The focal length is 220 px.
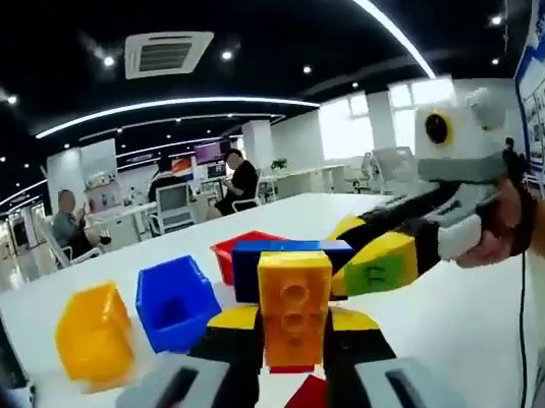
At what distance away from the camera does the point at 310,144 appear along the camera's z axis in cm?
556.0

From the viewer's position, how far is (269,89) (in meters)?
4.131

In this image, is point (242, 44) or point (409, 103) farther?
point (409, 103)

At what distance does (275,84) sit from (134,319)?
178.38 inches

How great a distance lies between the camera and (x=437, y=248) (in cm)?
9.0

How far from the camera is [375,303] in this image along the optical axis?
26.9 cm

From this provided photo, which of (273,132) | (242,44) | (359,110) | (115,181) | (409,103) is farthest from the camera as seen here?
(273,132)

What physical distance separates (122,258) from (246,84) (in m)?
3.970

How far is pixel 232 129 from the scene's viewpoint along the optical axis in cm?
597.2

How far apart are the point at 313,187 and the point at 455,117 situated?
4115mm

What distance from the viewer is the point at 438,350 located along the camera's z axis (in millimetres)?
144

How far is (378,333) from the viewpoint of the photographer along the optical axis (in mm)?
69

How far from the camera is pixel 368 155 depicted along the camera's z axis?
406.4 centimetres

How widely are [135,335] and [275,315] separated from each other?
0.335 metres

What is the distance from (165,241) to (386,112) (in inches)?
199.41

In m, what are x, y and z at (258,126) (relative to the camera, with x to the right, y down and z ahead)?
(-0.421, -2.184, 5.798)

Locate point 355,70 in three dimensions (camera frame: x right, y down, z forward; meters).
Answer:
(1.607, -2.714, 3.492)

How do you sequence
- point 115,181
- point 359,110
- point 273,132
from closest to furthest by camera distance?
point 115,181 → point 359,110 → point 273,132

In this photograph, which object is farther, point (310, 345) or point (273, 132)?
point (273, 132)

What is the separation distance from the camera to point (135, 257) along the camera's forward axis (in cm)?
64.2

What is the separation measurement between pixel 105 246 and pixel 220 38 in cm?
311.7

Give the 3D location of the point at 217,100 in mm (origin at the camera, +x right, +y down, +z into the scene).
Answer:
(-1135, -2093, 3885)

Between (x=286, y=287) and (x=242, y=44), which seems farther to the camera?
(x=242, y=44)
